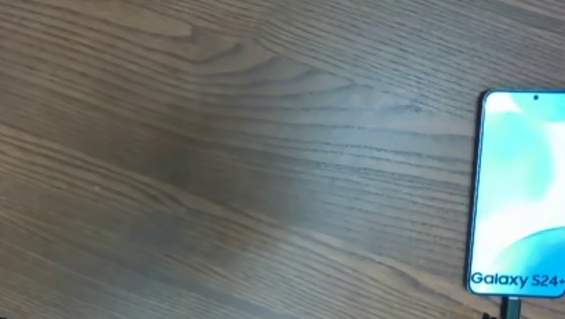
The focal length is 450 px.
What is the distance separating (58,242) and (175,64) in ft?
0.57

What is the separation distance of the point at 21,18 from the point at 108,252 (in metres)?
0.20

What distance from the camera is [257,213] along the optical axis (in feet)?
1.17

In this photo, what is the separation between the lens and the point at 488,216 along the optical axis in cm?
35.7

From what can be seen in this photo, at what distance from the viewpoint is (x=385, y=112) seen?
0.36 metres

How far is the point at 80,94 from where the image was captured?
345 mm

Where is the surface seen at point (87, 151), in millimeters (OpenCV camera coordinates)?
(-157, -7, 347)

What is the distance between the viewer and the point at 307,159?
0.36 meters

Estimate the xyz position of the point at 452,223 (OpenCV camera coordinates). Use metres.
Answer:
(0.132, 0.050, 0.364)

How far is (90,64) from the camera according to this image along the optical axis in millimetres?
344

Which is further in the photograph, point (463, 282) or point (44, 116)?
point (463, 282)

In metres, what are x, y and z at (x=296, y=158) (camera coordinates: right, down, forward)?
(0.010, -0.001, 0.356)

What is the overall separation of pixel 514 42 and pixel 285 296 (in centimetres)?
26.1

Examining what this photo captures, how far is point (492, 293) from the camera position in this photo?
1.182ft

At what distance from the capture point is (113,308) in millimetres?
355

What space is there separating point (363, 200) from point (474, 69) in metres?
0.13

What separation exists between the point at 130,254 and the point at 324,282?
0.525 feet

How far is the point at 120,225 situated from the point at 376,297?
0.22 meters

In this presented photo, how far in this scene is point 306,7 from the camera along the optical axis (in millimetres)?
351
